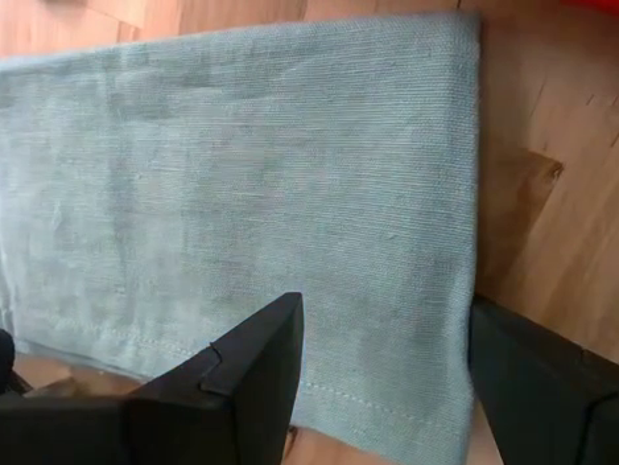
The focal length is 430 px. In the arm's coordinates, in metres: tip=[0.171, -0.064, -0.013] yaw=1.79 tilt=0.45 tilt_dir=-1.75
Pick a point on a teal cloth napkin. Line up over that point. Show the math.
Teal cloth napkin: at (180, 177)
Going straight down, the gripper lands at: (395, 311)
Error right in the image: about -0.071 m
Error up in the image: about 0.034 m
Image right, in the arm's axes = (cos(yaw), sin(yaw)) = (cos(1.79), sin(1.79)) = (-0.217, 0.976)
Image up, in the arm's axes = (-sin(yaw), cos(yaw)) = (-0.976, -0.217)
Move = error right * image right + error up * image up = -0.071 * (-0.217, 0.976) + 0.034 * (-0.976, -0.217) = (-0.018, -0.077) m
Target = tip + move = (0.171, -0.064) + (-0.018, -0.077) = (0.153, -0.141) m
Distance to move = sqrt((-0.018)^2 + (-0.077)^2) = 0.079 m
Lined up before moving (within 0.02 m)? 0.079 >= 0.02, so no
